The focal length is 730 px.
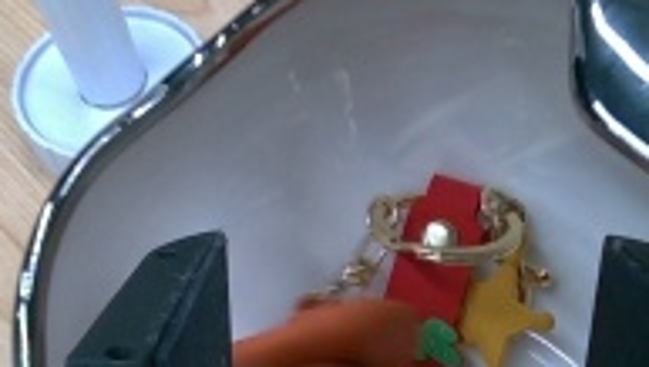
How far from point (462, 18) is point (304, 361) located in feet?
0.21

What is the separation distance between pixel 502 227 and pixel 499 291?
0.01 m

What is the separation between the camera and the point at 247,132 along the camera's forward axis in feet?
0.43

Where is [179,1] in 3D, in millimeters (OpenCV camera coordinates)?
(-49, -61, 259)

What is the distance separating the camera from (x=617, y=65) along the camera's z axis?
3.05 inches

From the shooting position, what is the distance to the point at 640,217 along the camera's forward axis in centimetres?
14.1

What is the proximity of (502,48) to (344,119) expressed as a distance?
0.03m

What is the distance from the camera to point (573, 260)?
0.499 ft

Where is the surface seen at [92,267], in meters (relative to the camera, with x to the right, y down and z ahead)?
(-0.036, 0.013, 0.116)

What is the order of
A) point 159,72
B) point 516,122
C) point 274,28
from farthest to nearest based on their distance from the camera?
point 159,72
point 516,122
point 274,28

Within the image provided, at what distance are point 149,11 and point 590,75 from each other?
18.7 cm

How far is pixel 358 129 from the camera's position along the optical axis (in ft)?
0.47

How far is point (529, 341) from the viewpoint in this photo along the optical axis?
0.503 feet

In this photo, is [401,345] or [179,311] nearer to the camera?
[179,311]

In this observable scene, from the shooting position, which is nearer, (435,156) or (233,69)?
(233,69)

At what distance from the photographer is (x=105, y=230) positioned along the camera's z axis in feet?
0.38

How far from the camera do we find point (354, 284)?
154 mm

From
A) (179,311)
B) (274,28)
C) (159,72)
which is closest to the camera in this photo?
(179,311)

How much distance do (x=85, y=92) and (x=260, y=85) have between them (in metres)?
0.11

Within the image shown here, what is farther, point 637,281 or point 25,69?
point 25,69

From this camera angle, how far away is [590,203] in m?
0.15

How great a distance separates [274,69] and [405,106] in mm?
28

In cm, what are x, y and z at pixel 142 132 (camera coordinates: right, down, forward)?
(-2.8, -0.8, 11.7)
